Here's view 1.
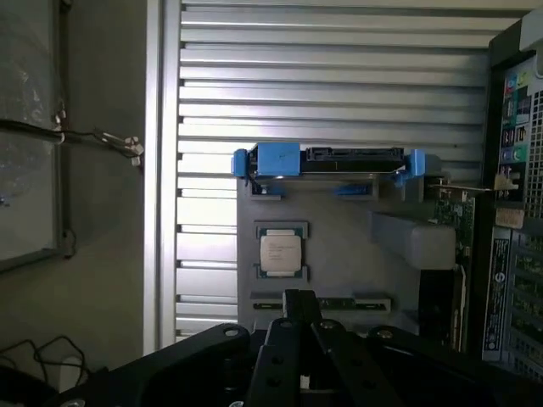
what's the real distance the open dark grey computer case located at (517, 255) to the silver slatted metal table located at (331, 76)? 26.3 centimetres
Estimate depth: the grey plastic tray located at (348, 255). 35.9 centimetres
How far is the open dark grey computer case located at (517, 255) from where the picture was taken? 33.0 centimetres
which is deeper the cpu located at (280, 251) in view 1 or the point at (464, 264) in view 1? The cpu located at (280, 251) in view 1
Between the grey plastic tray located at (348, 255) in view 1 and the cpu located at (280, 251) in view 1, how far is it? 7.4 centimetres
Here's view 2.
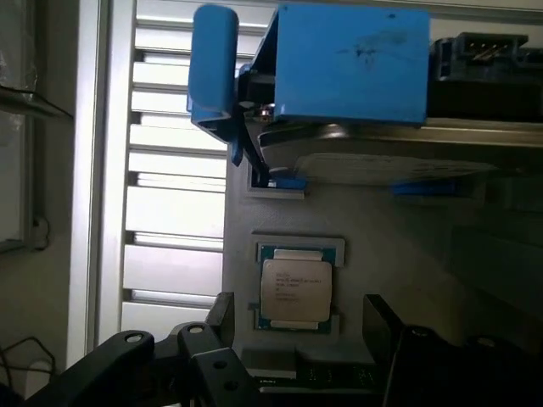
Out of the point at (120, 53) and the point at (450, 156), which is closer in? The point at (450, 156)
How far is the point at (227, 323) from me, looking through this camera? 12.6 centimetres
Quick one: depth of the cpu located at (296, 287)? 20.1 centimetres
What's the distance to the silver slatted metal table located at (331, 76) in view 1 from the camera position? 35.7 centimetres
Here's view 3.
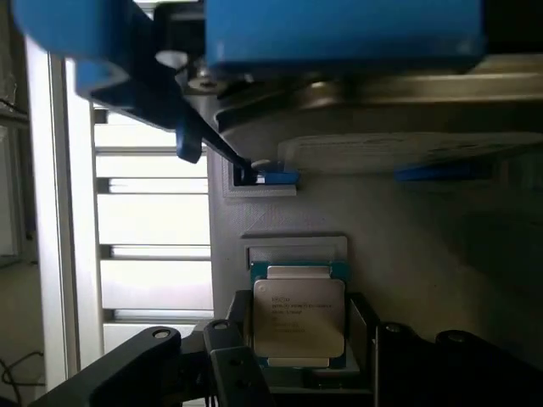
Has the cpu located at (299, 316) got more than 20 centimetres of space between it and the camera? No
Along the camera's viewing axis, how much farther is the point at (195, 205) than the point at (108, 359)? 11.0 centimetres
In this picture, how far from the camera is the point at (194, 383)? 9.8 centimetres
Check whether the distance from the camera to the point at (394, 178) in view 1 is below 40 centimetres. Yes
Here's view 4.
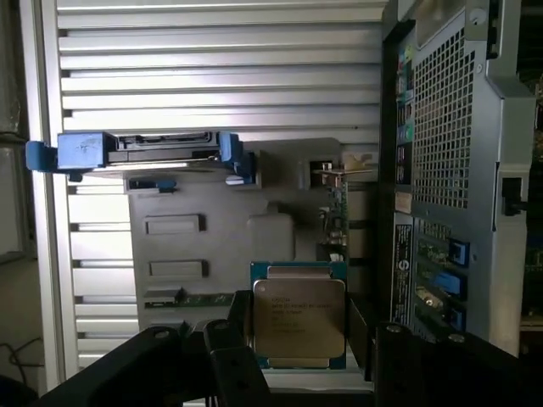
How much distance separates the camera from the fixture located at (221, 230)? 34.1 centimetres
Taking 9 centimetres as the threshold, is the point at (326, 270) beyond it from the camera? Yes
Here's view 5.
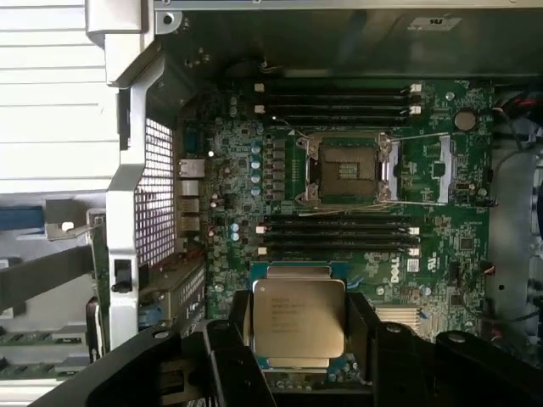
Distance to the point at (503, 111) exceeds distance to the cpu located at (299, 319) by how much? 19.4 centimetres
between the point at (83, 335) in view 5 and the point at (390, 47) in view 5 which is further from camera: The point at (83, 335) in view 5
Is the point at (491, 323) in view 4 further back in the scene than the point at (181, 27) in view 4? No
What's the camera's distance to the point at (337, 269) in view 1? 36.0 centimetres
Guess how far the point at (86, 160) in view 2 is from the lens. 21.8 centimetres
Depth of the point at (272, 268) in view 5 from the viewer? 14.4 centimetres
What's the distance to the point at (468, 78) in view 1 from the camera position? 35.2 centimetres
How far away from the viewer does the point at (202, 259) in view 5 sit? 33.6 centimetres
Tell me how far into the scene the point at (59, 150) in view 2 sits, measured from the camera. 103.6 centimetres
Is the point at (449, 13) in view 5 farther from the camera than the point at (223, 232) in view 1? No
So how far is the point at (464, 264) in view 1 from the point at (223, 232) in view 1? 23.5 centimetres
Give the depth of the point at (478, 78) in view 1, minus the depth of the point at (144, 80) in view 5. 14.7 centimetres
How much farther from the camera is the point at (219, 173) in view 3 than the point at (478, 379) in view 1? 10.2 centimetres
